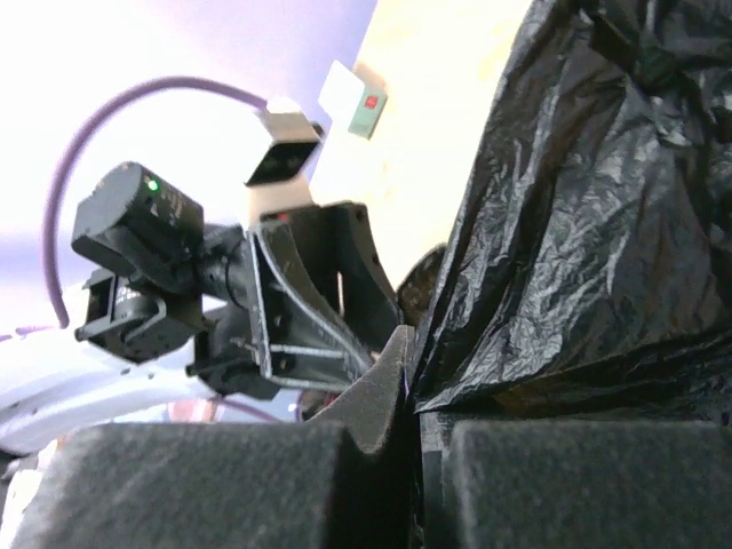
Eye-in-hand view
Query: Depth-wise, the spot at pixel (117,256) or the spot at pixel (8,439): which comes first?
A) the spot at pixel (117,256)
B) the spot at pixel (8,439)
Result: A)
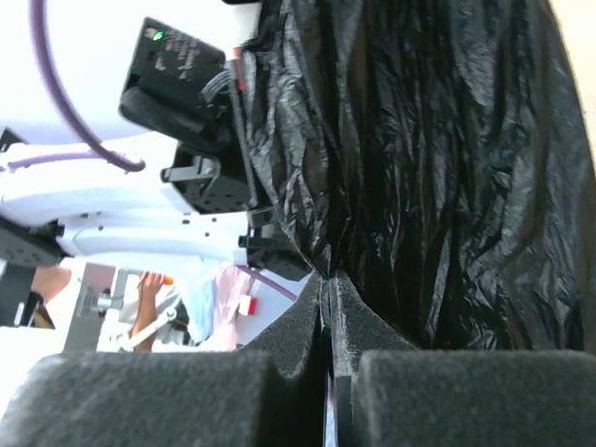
Query: Depth-wise, the spot at pixel (211,14) or the spot at pixel (508,266): which comes first?
A) the spot at pixel (211,14)
B) the spot at pixel (508,266)
Result: B)
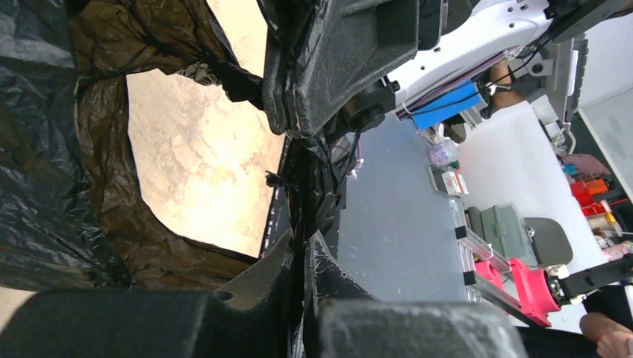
Query: Depth-wise, the spot at pixel (516,236) or the spot at pixel (613,154): which comes first?
A) the spot at pixel (613,154)
B) the spot at pixel (516,236)
Result: B)
